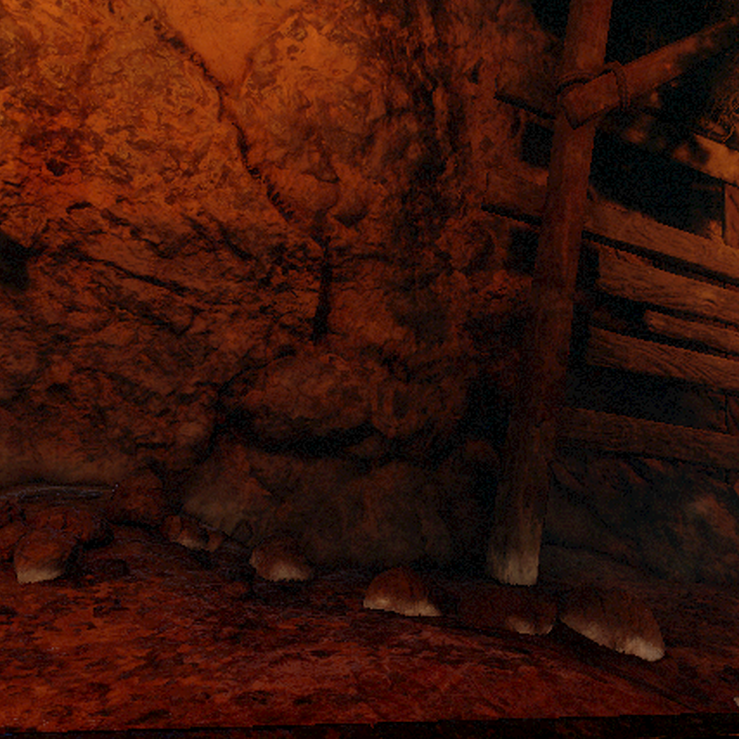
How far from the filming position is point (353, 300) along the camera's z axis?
11.3 feet

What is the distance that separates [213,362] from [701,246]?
11.0ft

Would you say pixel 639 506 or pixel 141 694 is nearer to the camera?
pixel 141 694

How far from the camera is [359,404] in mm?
3437

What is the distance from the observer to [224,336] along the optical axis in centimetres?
338

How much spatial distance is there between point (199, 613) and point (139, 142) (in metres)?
2.49

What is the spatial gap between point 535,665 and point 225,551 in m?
1.84

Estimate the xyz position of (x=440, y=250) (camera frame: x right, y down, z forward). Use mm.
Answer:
(481, -794, 3616)

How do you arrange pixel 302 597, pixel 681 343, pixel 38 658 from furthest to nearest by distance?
pixel 681 343 > pixel 302 597 > pixel 38 658

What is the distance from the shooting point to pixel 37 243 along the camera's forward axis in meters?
3.09

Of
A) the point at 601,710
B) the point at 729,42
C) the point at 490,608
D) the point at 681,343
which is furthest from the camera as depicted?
the point at 681,343

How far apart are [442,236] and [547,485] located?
172 cm

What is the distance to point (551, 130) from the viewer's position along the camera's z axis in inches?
150

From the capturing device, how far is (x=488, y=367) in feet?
12.4

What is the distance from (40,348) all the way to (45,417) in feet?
1.22

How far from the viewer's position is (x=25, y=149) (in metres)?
3.02

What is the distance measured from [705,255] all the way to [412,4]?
103 inches

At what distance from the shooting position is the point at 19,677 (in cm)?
152

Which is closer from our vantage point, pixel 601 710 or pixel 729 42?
pixel 601 710

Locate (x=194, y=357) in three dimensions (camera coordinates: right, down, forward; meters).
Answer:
(-1.01, -0.08, 3.38)

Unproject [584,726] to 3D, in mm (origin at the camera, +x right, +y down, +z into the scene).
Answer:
(459, 755, 1159)

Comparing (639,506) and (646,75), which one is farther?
(639,506)

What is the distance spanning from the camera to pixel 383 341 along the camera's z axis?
3.49 m
